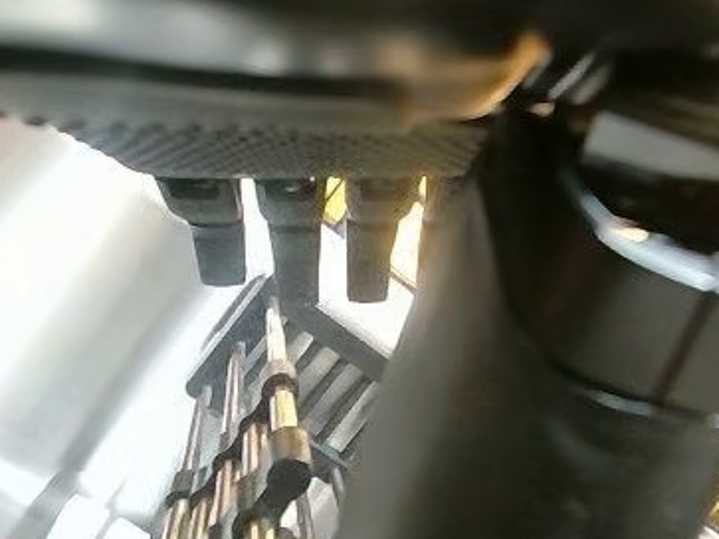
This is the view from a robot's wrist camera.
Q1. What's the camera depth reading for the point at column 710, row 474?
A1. 56 mm

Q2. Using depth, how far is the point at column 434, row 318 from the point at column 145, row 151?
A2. 41 mm

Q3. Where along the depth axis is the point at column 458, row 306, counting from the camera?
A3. 60 mm

